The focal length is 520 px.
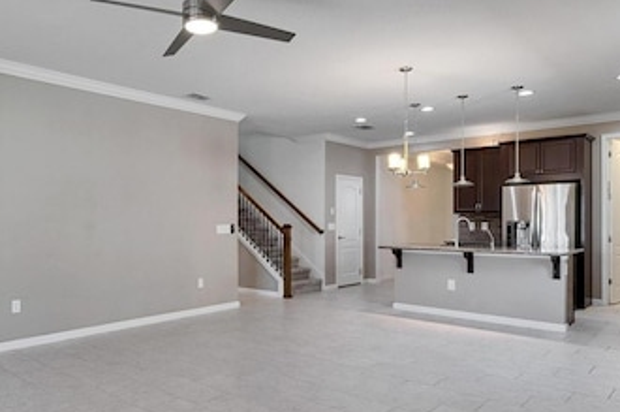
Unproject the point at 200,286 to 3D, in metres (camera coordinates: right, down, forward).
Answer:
(-1.52, 1.10, 6.79)

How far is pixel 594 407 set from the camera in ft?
12.3

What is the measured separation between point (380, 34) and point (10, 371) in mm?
4214

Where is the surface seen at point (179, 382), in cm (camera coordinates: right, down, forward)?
(-105, 139, 392)

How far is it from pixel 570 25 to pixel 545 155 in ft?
14.2

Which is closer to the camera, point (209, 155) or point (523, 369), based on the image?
point (523, 369)

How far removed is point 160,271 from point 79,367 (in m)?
2.12

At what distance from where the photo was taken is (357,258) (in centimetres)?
1030

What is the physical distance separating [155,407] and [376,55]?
3620 mm

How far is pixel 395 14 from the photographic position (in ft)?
13.2

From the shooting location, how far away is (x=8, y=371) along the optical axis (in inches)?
159

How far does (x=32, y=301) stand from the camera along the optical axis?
495 cm

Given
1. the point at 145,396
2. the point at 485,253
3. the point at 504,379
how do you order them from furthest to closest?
1. the point at 485,253
2. the point at 504,379
3. the point at 145,396

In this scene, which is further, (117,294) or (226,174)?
(226,174)

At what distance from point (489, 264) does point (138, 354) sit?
4377 millimetres

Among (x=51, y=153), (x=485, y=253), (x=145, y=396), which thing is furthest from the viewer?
(x=485, y=253)

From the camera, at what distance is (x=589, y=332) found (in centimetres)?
622

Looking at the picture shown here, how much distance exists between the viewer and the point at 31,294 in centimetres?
493

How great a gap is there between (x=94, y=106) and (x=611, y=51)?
17.0ft

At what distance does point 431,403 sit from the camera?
3.67 meters

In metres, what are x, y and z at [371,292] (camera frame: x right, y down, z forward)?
(0.98, 1.51, 9.14)

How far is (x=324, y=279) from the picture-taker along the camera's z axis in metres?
9.52
